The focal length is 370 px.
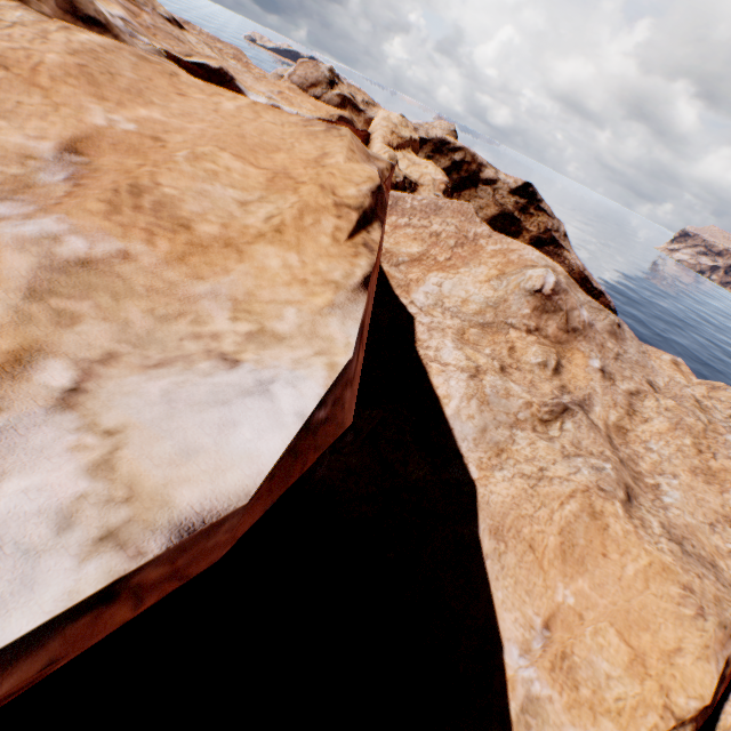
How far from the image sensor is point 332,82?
46094 millimetres

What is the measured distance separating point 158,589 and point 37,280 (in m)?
3.04

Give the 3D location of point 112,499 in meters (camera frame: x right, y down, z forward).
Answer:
(-1.59, 0.85, 2.30)

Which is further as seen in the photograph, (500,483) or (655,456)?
(655,456)

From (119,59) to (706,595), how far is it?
1949 centimetres

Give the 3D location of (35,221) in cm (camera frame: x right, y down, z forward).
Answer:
(-345, -151, 382)

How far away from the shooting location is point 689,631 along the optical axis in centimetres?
1007

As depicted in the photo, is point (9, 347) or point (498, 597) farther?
point (498, 597)

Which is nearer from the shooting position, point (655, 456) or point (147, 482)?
point (147, 482)

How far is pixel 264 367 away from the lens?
358 cm

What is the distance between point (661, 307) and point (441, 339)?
7231cm

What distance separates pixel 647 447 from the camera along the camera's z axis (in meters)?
16.3

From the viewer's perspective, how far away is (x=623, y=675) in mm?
9773

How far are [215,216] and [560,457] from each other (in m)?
14.1

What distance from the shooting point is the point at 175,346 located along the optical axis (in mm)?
3592

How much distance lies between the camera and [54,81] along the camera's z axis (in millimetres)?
5395

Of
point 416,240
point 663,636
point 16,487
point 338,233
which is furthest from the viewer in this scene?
point 416,240

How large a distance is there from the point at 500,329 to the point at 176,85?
56.0 ft

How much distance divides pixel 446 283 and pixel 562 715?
18625mm

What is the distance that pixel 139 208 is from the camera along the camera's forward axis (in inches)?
179

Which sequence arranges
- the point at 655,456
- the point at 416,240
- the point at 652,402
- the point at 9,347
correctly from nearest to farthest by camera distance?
1. the point at 9,347
2. the point at 655,456
3. the point at 652,402
4. the point at 416,240

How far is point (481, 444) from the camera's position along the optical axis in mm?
14523

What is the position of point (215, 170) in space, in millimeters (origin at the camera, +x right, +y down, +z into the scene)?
(-2321, -3010, 5648)
